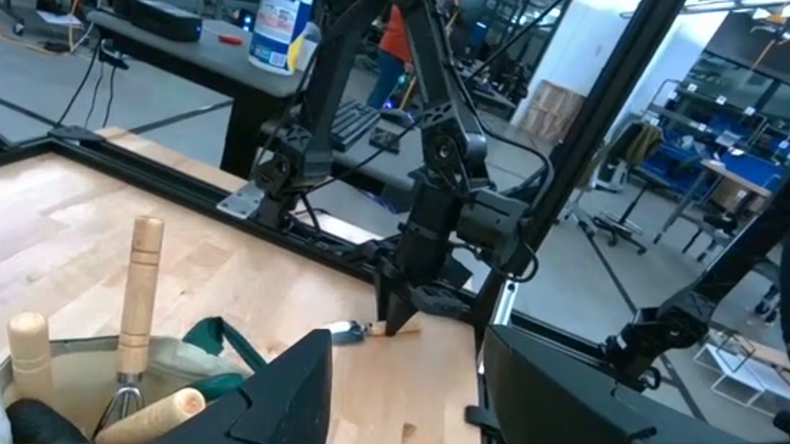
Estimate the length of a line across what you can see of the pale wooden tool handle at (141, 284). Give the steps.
Physical size ≈ 9.5 cm
Edge pixels: (130, 374), (150, 217)
Size in pixels = √((150 − 130)² + (374 − 217)²) = 158 px
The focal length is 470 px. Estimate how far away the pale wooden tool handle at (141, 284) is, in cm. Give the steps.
Distance = focal length × physical size / size in pixels = 470 × 9.5 / 158 = 28.3 cm
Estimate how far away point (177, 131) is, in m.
3.24
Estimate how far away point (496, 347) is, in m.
0.10
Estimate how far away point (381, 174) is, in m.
1.02
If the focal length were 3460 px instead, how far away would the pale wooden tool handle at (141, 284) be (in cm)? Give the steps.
Distance = focal length × physical size / size in pixels = 3460 × 9.5 / 158 = 208.0 cm
